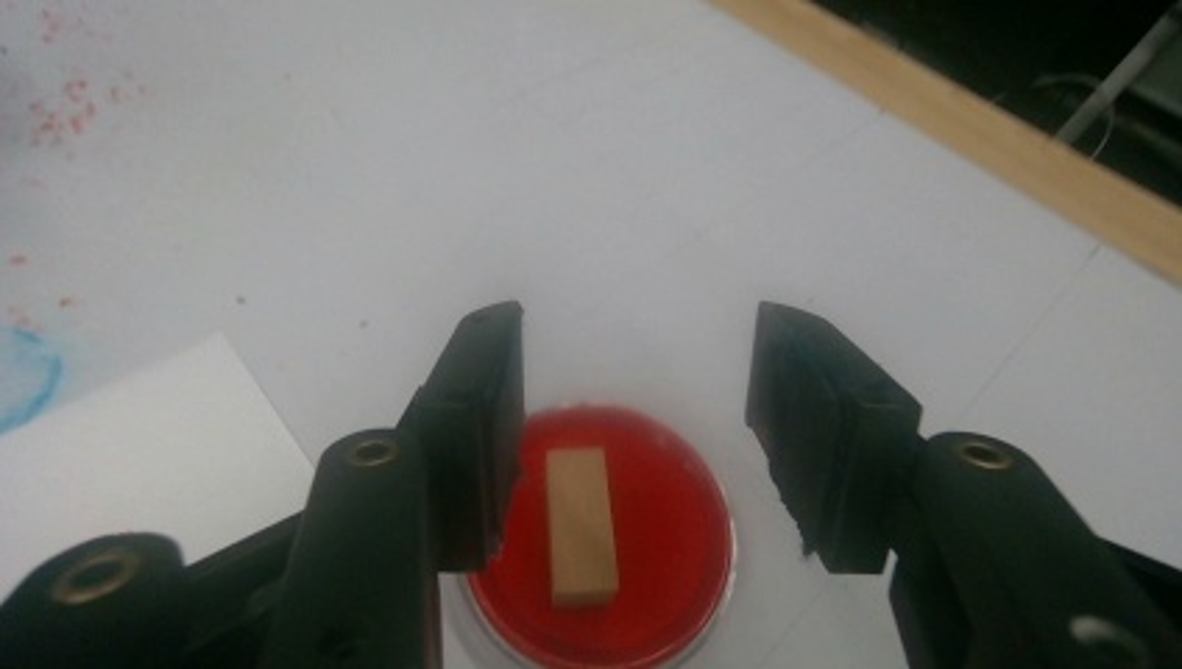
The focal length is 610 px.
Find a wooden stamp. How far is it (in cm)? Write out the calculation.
Location: (584, 528)
Opposite edges: (547, 529), (611, 525)
Apparent size = √((611 - 547)² + (529 - 525)²) = 64 px
True size ≈ 1.5 cm
Depth = focal length · true size / apparent size = 610 · 1.5 / 64 = 14.3 cm
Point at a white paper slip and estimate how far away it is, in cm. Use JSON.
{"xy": [151, 461], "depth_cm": 18.0}
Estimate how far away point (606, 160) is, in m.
0.277
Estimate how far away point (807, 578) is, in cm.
18.0
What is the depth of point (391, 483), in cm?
6.7
